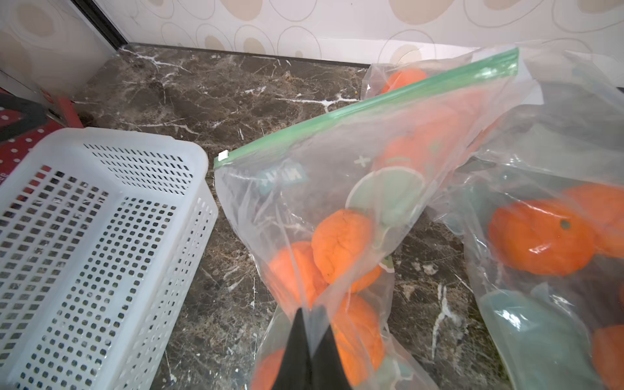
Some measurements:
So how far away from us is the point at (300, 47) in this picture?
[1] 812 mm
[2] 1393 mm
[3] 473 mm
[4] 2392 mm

[3] 473 mm

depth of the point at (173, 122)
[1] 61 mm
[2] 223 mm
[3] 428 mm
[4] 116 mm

[3] 428 mm

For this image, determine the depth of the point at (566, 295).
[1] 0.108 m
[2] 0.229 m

[2] 0.229 m

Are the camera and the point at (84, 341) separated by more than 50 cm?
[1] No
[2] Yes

[1] No

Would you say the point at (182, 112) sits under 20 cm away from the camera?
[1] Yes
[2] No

[2] No

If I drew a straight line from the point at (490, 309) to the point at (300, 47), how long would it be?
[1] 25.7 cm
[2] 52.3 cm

[2] 52.3 cm

